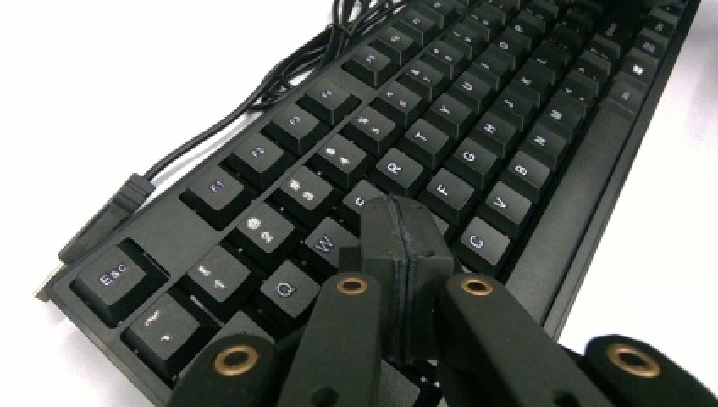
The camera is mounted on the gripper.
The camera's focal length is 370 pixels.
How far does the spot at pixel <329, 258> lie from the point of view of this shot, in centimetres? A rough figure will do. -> ~11 cm
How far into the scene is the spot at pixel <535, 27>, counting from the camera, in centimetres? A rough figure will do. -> ~19 cm
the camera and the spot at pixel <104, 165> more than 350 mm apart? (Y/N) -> N
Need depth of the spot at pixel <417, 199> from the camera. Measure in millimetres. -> ~132 mm
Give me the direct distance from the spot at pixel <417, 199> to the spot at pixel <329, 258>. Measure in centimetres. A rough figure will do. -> ~4 cm
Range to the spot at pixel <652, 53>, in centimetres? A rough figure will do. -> ~19 cm
